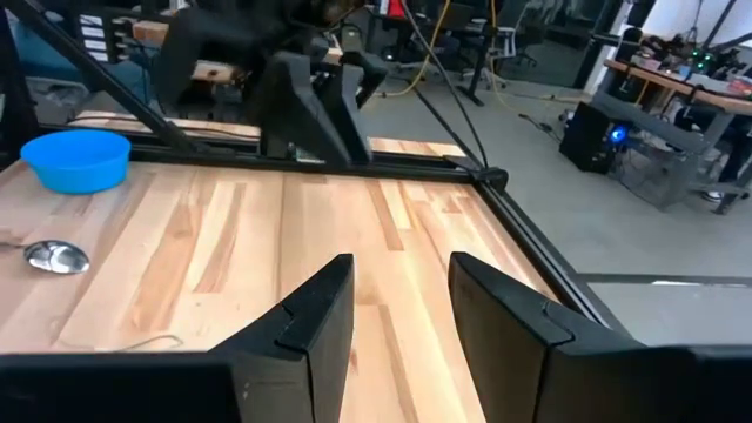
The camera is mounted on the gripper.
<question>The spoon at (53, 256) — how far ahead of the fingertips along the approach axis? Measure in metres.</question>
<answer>0.256 metres</answer>
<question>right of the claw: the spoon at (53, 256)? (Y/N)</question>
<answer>N</answer>
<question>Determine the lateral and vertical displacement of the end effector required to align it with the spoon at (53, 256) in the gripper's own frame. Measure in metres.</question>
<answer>0.346 metres left / 0.129 metres down</answer>
